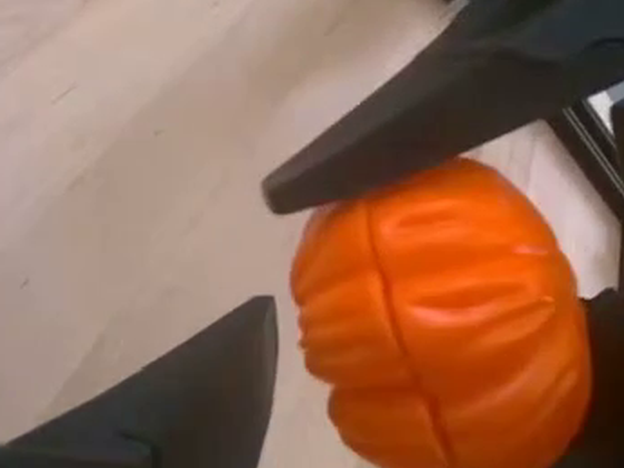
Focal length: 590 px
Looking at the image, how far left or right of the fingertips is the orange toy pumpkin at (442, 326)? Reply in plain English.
Roughly 0.2cm to the right.
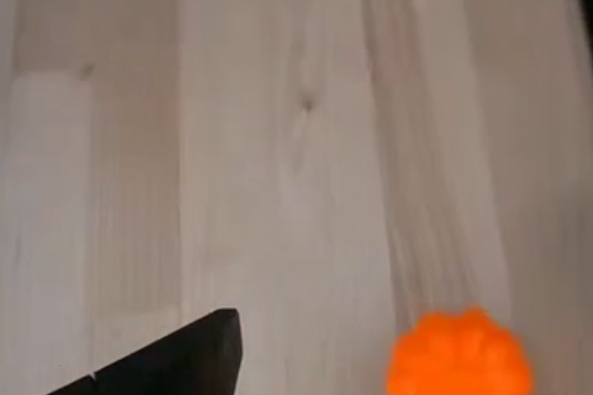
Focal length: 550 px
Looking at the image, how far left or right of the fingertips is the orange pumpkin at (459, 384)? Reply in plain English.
Roughly 2.2cm to the right.
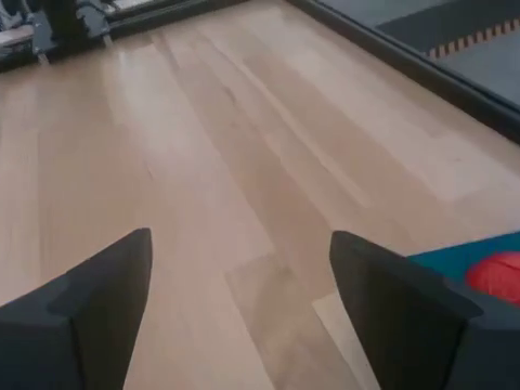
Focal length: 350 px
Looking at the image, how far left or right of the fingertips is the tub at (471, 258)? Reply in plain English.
Roughly 13.1cm to the right.
